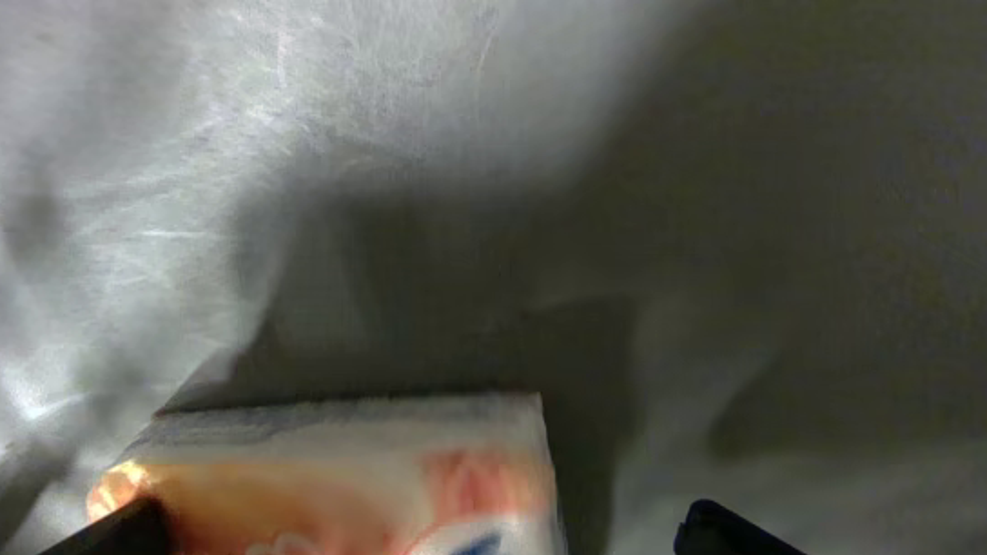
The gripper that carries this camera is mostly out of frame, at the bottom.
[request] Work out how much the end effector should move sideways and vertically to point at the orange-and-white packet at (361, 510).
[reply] 7 millimeters to the left and 11 millimeters up.
